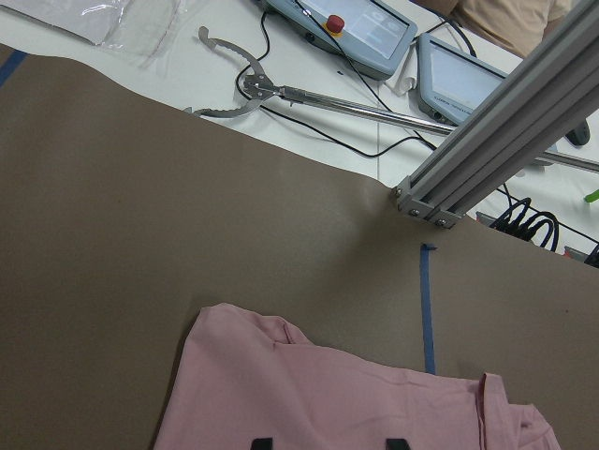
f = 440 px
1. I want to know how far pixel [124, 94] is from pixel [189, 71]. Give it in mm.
It's about 221 mm.
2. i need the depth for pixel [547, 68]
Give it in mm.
It's about 300 mm away.
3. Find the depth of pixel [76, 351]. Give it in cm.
27.0 cm from the camera.
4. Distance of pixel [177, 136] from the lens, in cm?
Roughly 38.6 cm from the viewpoint.
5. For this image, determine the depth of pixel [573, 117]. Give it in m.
That's 0.327 m.
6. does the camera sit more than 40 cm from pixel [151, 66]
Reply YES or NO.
YES.
